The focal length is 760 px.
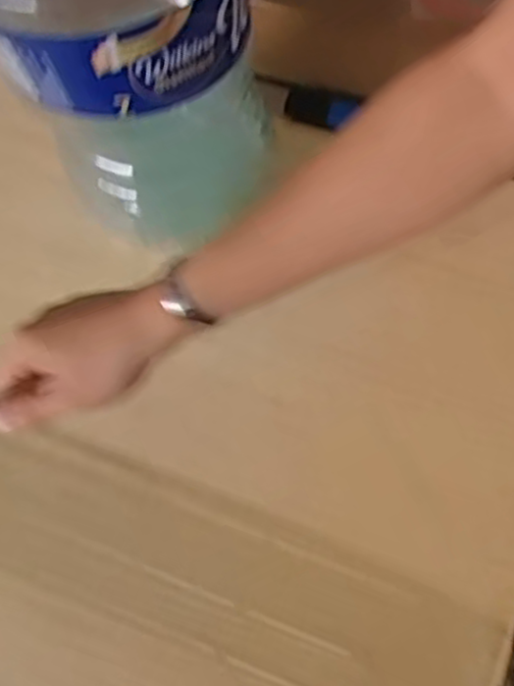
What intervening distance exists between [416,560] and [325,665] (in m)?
0.09

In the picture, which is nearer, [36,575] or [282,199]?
[282,199]

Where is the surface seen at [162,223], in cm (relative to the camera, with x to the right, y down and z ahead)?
(-7.1, -9.7, 60.2)

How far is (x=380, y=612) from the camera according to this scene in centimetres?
52.6

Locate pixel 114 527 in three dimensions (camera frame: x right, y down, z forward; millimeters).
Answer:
(-97, 127, 586)

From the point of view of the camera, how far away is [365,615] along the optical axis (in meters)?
0.53

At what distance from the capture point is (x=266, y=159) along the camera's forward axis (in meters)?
0.58

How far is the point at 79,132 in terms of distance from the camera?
0.52m

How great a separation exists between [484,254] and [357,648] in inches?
12.02

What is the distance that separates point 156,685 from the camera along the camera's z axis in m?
0.53

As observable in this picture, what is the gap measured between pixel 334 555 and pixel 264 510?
5.9 cm

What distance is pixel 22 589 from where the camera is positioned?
57.1 centimetres

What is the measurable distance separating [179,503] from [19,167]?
37.2 cm

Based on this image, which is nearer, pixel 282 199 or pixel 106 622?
pixel 282 199

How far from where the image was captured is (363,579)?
53.6 centimetres

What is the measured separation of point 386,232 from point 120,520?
0.30 metres

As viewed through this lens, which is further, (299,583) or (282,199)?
(299,583)

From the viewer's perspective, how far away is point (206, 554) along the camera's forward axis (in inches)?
22.21

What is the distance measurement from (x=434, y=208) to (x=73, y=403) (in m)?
0.24

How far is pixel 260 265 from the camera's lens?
43.6 centimetres

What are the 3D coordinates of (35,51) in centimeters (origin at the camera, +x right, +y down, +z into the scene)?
(-12.2, -16.4, 42.2)
